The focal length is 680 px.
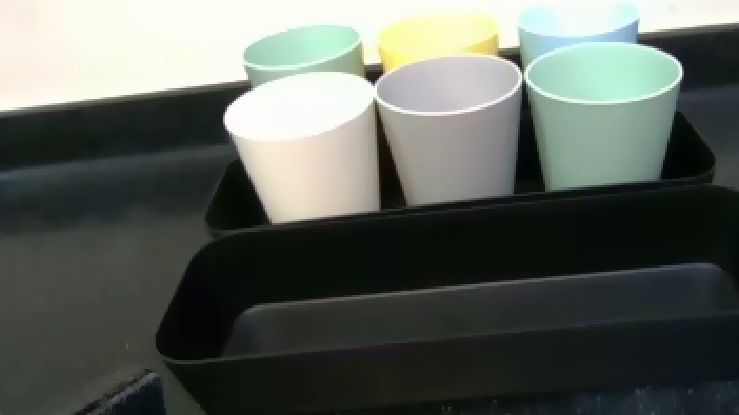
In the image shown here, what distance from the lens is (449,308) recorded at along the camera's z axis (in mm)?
329

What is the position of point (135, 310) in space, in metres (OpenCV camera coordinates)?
(-0.120, 0.054, 0.373)

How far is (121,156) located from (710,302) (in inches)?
15.96

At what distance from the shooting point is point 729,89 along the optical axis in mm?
461

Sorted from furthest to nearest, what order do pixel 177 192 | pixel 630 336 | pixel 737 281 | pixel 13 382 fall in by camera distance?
pixel 177 192 → pixel 13 382 → pixel 737 281 → pixel 630 336

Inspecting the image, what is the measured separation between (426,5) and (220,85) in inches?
5.98

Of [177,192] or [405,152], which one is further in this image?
[177,192]

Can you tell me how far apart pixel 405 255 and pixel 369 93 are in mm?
83

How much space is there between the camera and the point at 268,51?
1.338 feet

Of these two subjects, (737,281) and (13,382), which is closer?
(737,281)

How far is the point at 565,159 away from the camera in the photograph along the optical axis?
32.4 cm

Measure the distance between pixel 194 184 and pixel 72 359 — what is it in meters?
0.155

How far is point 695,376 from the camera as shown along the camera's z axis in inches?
10.09

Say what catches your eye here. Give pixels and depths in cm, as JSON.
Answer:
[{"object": "empty black tray", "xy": [481, 306], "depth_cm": 32.6}]

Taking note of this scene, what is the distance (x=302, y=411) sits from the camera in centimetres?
28.4

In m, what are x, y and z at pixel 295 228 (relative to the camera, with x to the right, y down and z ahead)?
(-0.034, 0.010, 0.333)

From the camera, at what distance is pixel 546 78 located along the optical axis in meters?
0.343

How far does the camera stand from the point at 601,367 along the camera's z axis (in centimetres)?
25.6
